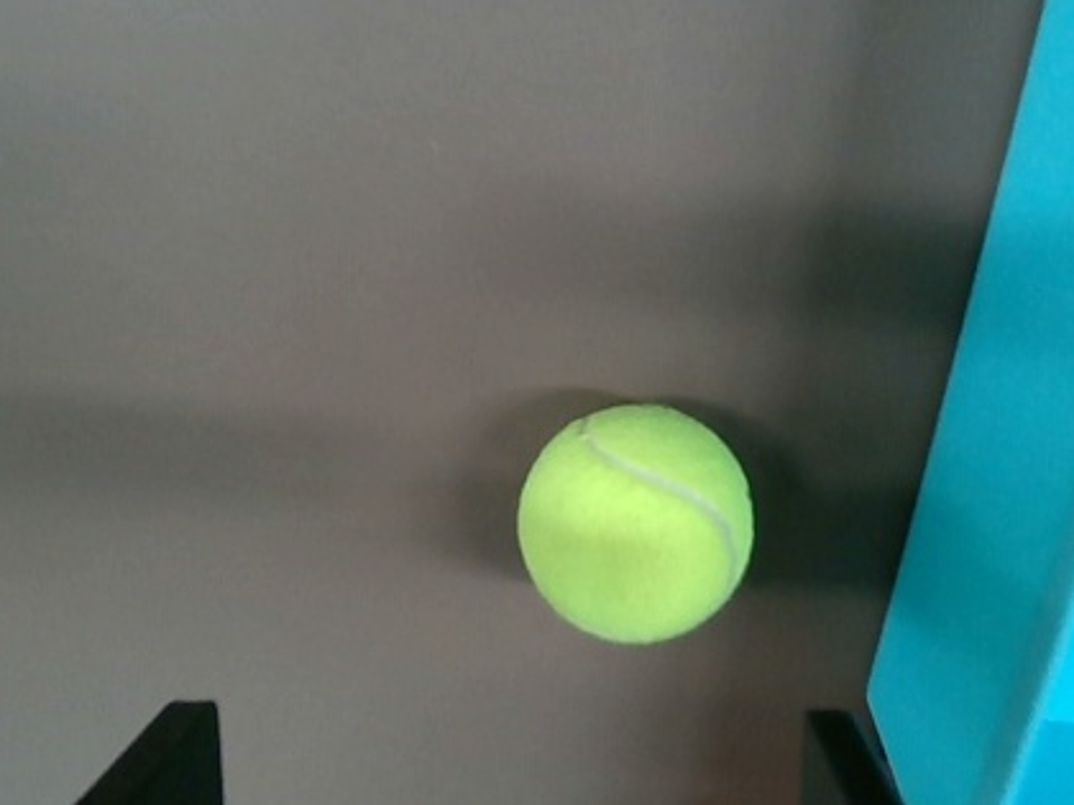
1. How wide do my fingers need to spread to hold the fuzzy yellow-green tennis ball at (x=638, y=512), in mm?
64 millimeters
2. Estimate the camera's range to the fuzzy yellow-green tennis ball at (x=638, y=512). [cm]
25.8 centimeters
